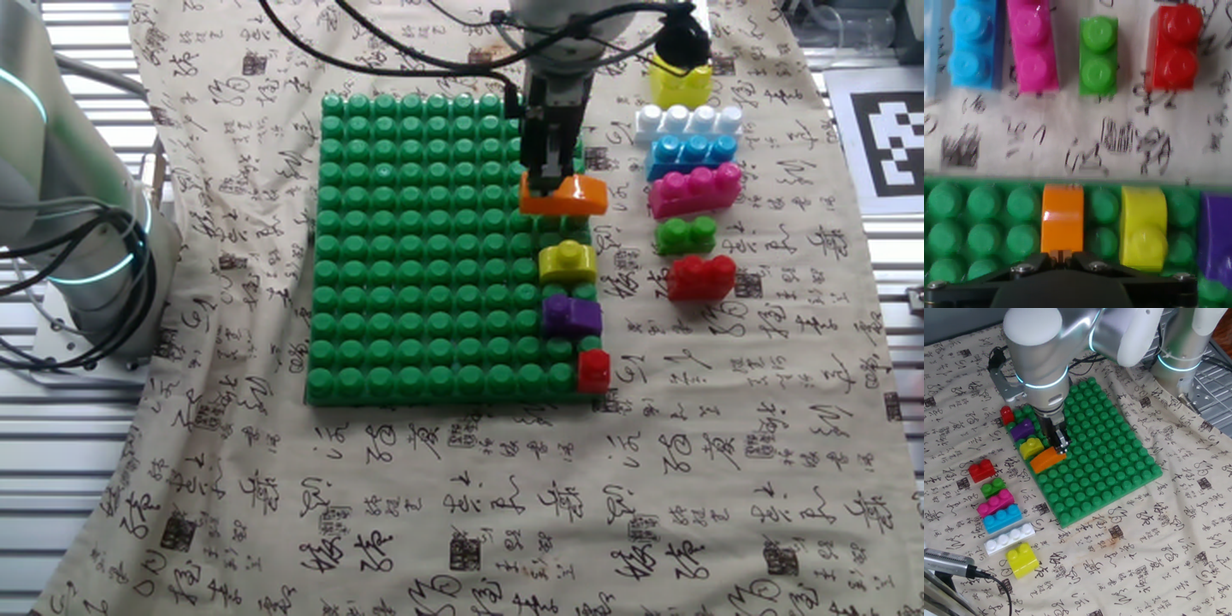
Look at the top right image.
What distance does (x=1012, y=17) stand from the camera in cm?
27.5

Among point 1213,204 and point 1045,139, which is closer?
point 1213,204

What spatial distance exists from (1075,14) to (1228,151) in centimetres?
17.5

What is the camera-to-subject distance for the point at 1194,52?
287mm

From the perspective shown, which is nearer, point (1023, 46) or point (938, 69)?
point (1023, 46)

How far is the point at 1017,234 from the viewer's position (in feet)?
1.023

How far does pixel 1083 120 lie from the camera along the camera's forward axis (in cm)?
33.4

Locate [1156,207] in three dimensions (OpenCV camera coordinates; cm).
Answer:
(5.8, 4.0, 29.1)

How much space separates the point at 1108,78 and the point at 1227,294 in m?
0.199

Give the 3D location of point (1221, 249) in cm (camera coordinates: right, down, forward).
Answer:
(10.7, 7.1, 29.3)

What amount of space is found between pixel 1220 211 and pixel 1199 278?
0.061m

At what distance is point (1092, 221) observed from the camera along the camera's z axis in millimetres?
316

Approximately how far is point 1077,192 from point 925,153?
0.141 metres

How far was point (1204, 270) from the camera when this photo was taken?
301 millimetres

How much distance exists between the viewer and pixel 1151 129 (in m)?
0.336

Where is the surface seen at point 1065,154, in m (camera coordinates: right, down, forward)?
(-0.011, 0.000, 0.337)

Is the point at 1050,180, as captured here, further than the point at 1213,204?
Yes

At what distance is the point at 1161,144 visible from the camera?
1.108ft

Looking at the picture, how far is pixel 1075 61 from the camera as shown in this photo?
0.328 m

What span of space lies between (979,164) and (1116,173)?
0.398 feet

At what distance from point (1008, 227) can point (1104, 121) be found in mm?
122

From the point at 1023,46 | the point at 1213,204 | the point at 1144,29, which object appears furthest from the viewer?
the point at 1144,29

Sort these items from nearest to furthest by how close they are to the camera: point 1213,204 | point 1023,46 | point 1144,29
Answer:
point 1023,46
point 1213,204
point 1144,29
